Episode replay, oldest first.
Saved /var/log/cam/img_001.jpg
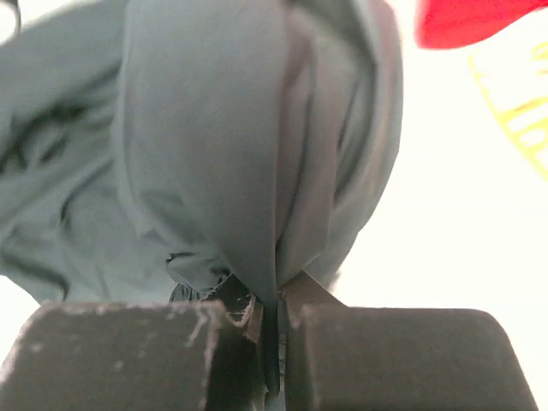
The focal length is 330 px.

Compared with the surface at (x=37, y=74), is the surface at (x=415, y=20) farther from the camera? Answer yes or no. yes
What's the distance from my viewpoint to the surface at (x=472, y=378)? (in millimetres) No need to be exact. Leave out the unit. 30
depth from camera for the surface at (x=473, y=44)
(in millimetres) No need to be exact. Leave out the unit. 259
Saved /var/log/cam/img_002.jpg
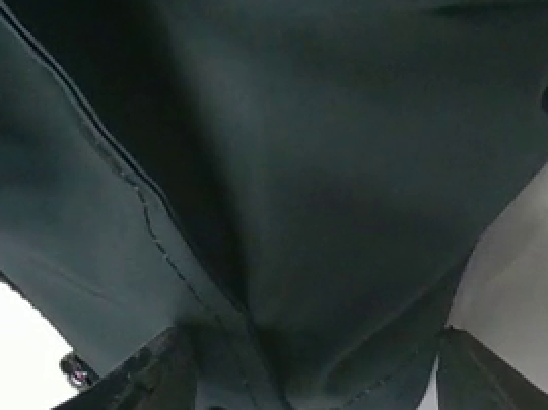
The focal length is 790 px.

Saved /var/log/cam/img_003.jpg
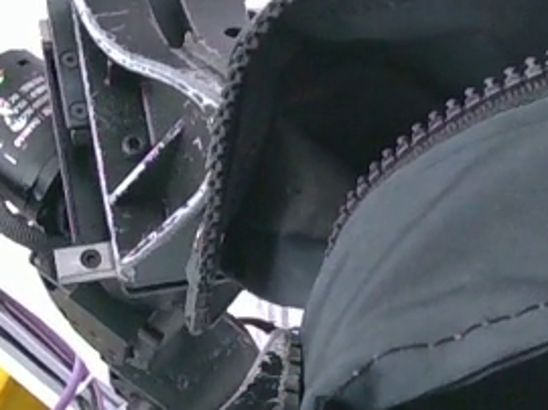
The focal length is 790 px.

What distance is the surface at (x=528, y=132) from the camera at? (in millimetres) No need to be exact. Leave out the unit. 116
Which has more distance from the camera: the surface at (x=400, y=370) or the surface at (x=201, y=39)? surface at (x=201, y=39)
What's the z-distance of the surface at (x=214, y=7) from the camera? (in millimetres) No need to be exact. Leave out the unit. 249
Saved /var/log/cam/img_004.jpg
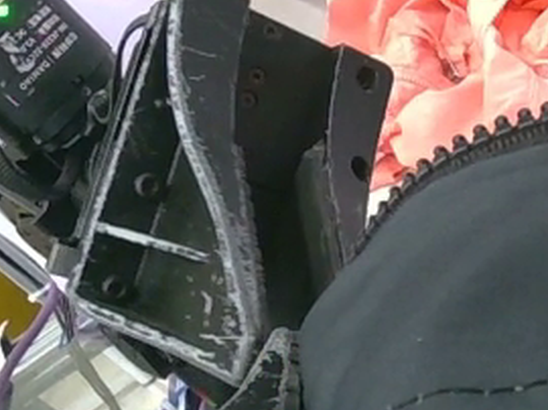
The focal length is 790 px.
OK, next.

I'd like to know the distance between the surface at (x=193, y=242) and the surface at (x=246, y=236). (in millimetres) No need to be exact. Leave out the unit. 25
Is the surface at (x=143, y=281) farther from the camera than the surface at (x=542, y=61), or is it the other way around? surface at (x=542, y=61)
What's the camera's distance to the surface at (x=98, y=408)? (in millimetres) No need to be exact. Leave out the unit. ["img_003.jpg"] 827
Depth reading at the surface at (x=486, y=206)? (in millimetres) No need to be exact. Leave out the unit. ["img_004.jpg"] 100
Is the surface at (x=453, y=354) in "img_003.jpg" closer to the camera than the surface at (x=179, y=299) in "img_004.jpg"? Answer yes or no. yes
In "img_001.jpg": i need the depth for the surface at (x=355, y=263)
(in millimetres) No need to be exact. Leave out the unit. 266
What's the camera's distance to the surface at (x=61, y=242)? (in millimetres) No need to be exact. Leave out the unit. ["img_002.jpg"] 140
